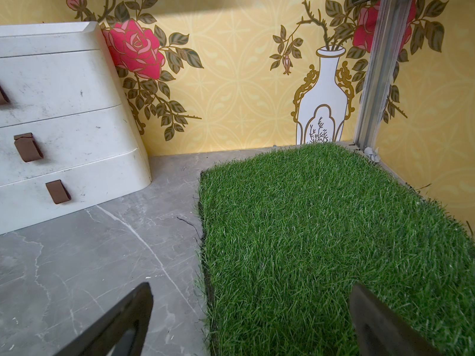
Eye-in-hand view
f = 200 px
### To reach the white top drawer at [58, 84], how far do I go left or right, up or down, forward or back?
left: 28.4 cm, up: 7.3 cm, forward: 26.0 cm

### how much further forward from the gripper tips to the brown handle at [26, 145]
22.6 cm

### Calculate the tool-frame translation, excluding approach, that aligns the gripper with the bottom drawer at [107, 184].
left: 27.1 cm, down: 9.3 cm

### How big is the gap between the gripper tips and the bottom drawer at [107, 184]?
39.7 cm

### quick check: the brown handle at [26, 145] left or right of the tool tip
left

